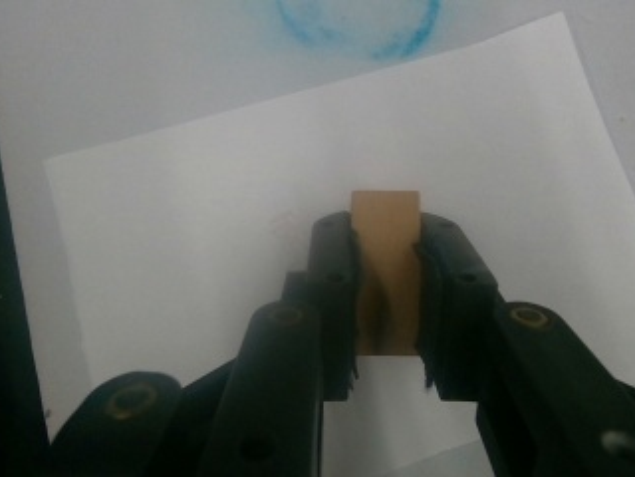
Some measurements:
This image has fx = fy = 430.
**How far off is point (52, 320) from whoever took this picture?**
4.4 inches, roughly.

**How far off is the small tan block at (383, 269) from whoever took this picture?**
3.7 inches, roughly.

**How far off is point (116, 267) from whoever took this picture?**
4.5 inches, roughly.

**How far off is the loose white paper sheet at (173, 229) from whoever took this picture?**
4.5 inches, roughly.

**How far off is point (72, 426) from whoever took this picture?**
2.3 inches, roughly.

